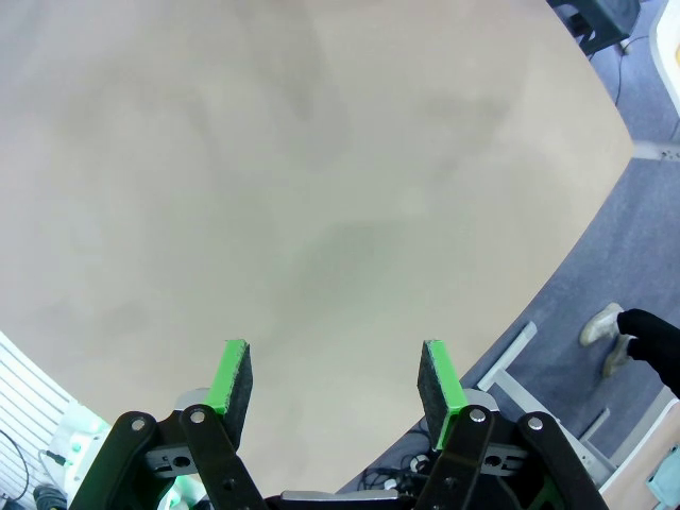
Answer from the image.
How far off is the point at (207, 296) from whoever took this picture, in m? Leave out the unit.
0.291

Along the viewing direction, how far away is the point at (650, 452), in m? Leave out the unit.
0.703

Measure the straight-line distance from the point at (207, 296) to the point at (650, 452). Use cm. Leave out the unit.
113.9

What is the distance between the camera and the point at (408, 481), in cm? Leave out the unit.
145.2

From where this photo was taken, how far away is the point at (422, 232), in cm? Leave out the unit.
31.4

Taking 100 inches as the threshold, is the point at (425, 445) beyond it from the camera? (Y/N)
N

